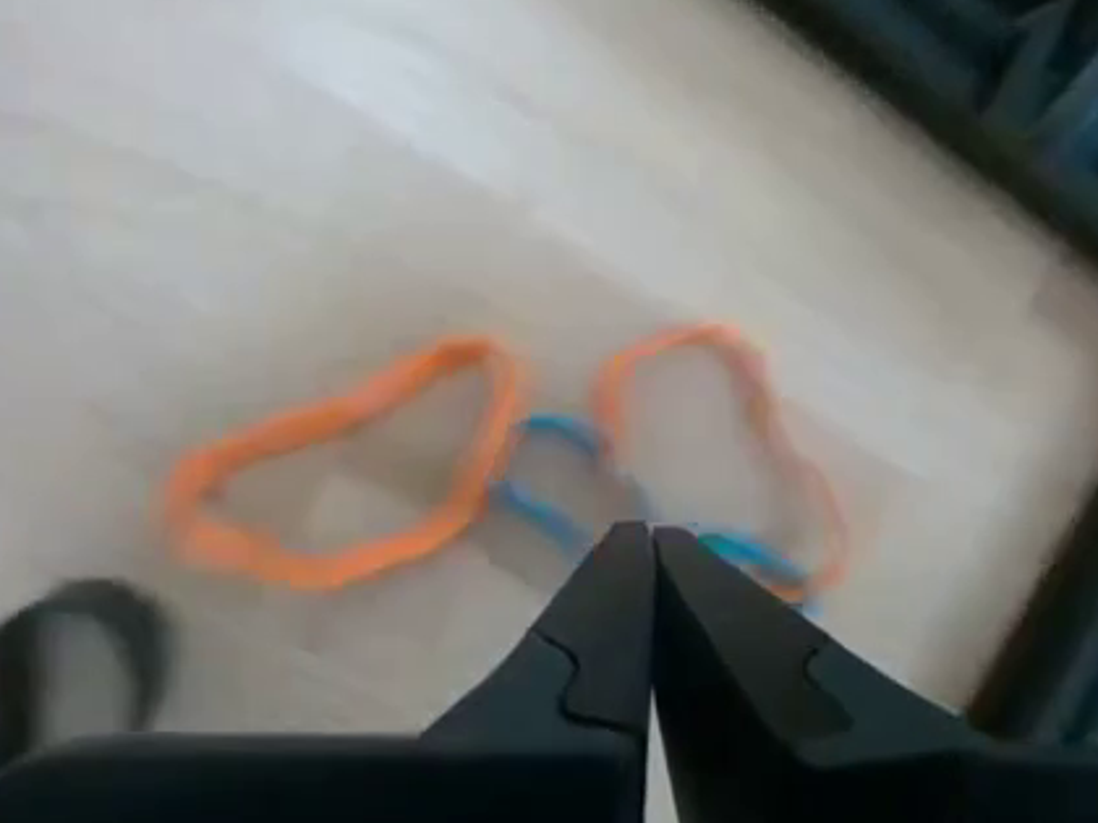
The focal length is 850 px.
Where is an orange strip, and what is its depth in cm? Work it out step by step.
Position in the image: (220, 542)
Opposite edges: (186, 556), (521, 409)
Span in the image = √((521 - 186)² + (556 - 409)²) = 366 px
Actual span ≈ 6.9 cm
Distance from the camera = focal length × actual span / span in the image = 850 × 6.9 / 366 = 16.0 cm
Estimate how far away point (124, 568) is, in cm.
15.7
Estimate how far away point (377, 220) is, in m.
0.160
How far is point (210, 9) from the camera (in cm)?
15.1
